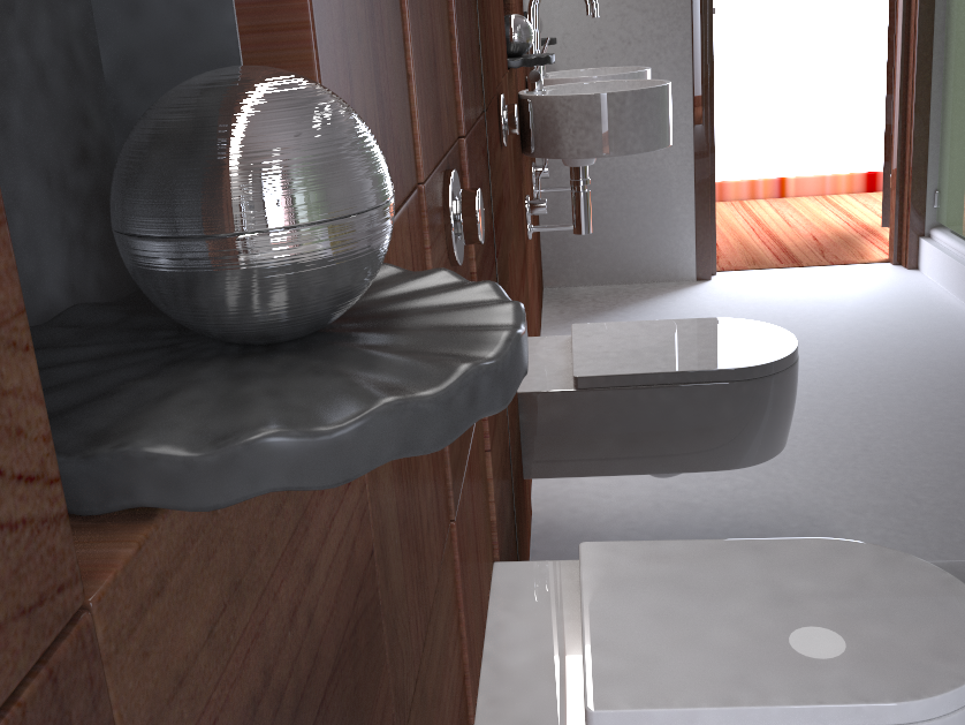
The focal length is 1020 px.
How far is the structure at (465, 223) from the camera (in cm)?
103.0
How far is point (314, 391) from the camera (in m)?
0.39
